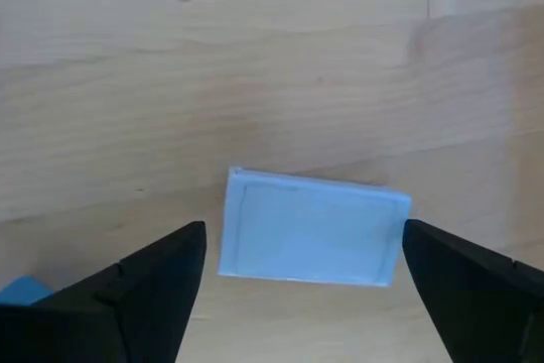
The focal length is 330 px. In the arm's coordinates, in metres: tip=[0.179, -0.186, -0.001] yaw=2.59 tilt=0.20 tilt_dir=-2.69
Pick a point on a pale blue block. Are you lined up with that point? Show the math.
Pale blue block: at (311, 227)
Where the gripper would land: (308, 235)
Gap right in the image ≈ 0.001 m
Gap up in the image ≈ 0.004 m
Image right, in the arm's axes = (cos(yaw), sin(yaw)) = (cos(2.59), sin(2.59)) = (-0.852, 0.524)
Image up, in the arm's axes = (-sin(yaw), cos(yaw)) = (-0.524, -0.852)
Move = gap right × image right + gap up × image up = 0.001 × (-0.852, 0.524) + 0.004 × (-0.524, -0.852) = (-0.003, -0.003) m
Goal = tip + move = (0.179, -0.186) + (-0.003, -0.003) = (0.176, -0.189) m
Length of the move = √((-0.003)² + (-0.003)²) = 0.004 m
Lined up (within 0.02 m)? 0.004 < 0.02, so yes
